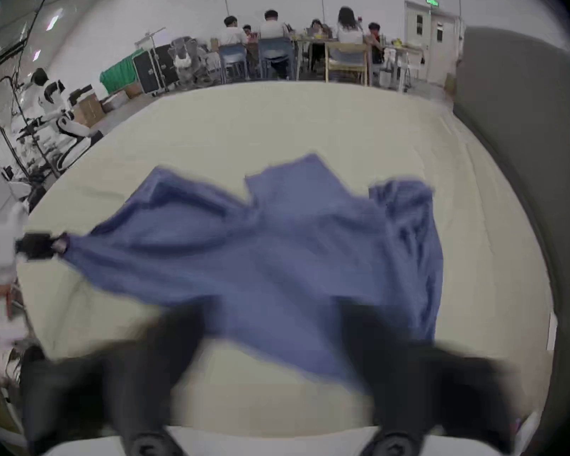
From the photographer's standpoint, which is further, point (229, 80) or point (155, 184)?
point (229, 80)

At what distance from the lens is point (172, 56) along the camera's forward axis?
2284mm

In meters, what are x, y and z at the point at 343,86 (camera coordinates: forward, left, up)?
(0.963, -0.357, 0.817)

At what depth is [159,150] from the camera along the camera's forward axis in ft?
1.88

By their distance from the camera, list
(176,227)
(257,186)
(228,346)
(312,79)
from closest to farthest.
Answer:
(228,346) < (176,227) < (257,186) < (312,79)

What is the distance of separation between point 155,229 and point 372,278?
400 millimetres

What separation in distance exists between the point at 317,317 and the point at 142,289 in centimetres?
27.6

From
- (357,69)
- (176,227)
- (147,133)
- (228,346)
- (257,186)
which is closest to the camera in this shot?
(228,346)

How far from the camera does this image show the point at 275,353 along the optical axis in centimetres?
22.1

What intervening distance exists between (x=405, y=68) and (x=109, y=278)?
11.013ft

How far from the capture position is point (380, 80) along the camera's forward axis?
103.27 inches

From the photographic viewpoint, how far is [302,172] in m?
0.43

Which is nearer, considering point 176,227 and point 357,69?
point 176,227

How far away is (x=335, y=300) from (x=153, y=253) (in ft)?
1.03

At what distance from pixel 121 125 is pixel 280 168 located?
1.32 m

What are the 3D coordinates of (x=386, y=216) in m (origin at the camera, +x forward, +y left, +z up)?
(0.344, -0.188, 0.019)

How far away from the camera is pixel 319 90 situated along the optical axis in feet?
2.96

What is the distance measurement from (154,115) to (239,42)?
2.57 meters

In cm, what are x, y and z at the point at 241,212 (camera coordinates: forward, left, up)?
(36.4, 8.0, 2.8)

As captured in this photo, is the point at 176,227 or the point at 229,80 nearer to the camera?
the point at 176,227

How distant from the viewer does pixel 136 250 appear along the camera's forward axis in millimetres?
315

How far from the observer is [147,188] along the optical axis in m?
0.41

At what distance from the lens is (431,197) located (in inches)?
14.52
